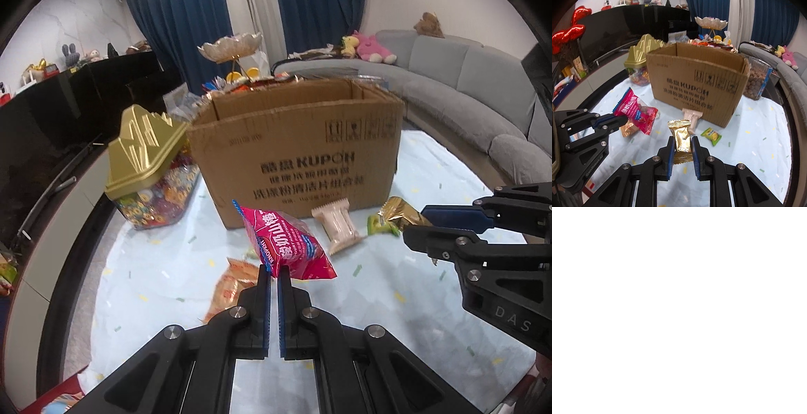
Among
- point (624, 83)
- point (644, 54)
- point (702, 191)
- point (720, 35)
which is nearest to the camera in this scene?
point (702, 191)

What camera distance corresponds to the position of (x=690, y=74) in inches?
7.52

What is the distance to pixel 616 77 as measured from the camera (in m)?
1.116

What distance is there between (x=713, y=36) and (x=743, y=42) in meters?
0.749

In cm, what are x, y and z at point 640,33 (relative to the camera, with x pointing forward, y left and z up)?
(136.9, 67.8, 121.7)

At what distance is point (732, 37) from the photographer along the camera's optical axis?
1.766 metres

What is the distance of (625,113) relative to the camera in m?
0.140

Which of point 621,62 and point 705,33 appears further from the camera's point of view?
point 705,33

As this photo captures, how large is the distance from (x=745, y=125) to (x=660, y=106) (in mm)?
255

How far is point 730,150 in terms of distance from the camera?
0.193 meters

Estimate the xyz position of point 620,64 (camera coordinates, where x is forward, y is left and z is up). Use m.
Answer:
(1.083, 0.748, 0.501)

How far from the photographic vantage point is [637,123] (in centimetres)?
15.4

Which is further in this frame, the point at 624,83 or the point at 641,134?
the point at 624,83

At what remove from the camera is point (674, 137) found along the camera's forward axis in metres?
0.116

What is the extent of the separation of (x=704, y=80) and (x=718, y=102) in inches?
2.19

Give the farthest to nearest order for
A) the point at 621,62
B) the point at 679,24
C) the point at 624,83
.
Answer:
the point at 679,24 > the point at 621,62 > the point at 624,83

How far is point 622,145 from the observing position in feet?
0.694

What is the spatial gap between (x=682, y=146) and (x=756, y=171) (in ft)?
0.659

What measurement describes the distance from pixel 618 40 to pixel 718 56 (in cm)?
154.1

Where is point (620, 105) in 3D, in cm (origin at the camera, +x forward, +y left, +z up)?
(13.9, 9.0, -0.2)

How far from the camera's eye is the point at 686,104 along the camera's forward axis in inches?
10.08

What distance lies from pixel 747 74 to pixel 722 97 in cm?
6.5

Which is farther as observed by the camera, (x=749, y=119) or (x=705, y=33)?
(x=705, y=33)
